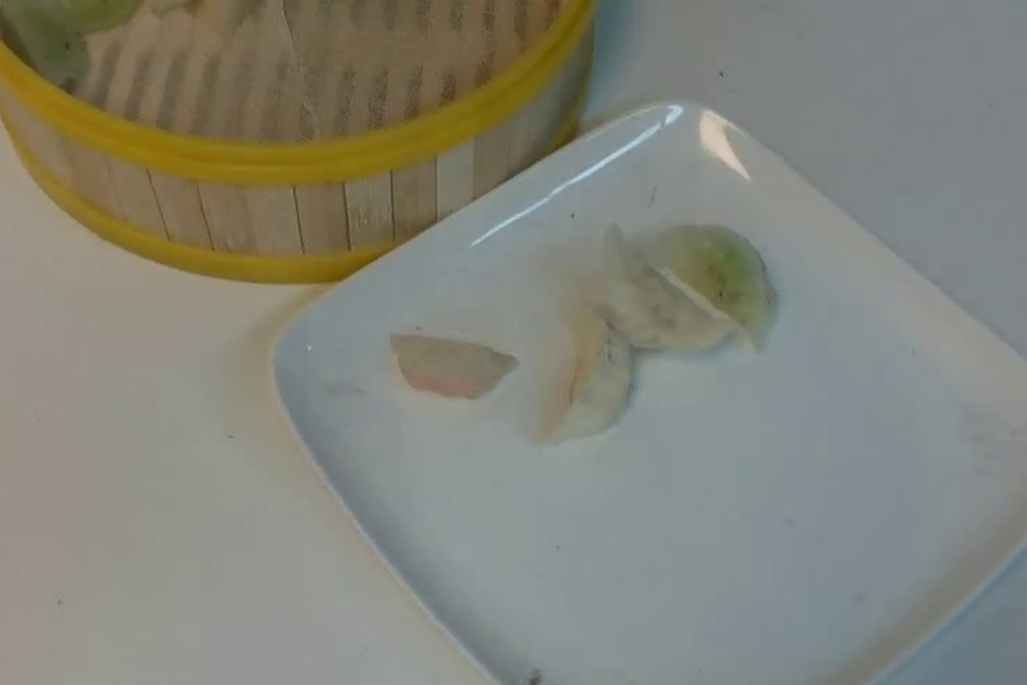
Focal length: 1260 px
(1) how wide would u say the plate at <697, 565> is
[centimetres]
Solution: around 24.1 centimetres
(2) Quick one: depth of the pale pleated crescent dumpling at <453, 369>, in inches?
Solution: around 19.2 inches
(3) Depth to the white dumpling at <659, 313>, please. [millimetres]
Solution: around 505 millimetres
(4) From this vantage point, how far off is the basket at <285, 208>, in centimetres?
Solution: around 47.6 centimetres
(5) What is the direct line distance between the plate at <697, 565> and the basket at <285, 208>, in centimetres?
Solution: around 20.3 centimetres
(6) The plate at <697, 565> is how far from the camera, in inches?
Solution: around 17.8 inches
